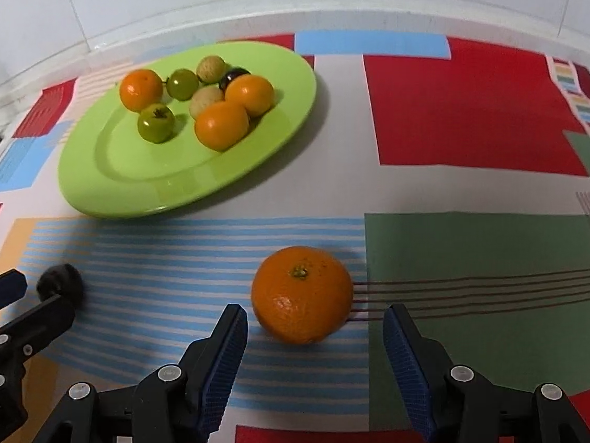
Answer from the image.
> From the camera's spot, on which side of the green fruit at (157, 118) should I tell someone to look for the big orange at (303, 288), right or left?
Right.
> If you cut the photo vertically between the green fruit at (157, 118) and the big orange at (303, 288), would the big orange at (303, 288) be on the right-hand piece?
Yes.
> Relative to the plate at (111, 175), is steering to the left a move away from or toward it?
Toward.
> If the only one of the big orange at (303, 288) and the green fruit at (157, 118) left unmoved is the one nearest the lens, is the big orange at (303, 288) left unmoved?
Yes.
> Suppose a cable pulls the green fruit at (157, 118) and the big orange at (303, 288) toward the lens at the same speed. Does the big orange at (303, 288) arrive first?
Yes.
